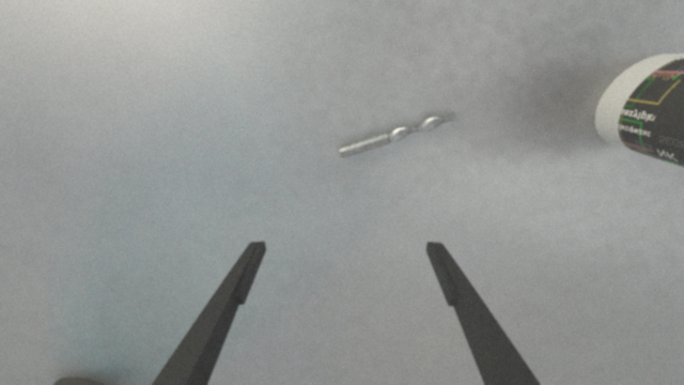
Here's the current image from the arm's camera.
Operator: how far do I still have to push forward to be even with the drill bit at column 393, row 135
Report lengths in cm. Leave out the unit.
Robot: 6.8
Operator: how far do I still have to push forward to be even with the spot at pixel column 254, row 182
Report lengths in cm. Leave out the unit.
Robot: 7.7
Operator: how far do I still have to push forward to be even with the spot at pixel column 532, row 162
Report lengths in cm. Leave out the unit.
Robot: 7.0
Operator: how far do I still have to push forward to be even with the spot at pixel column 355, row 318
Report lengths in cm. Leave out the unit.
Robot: 7.1
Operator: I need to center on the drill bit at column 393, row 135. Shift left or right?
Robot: right
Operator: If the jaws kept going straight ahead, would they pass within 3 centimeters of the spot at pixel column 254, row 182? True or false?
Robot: False.
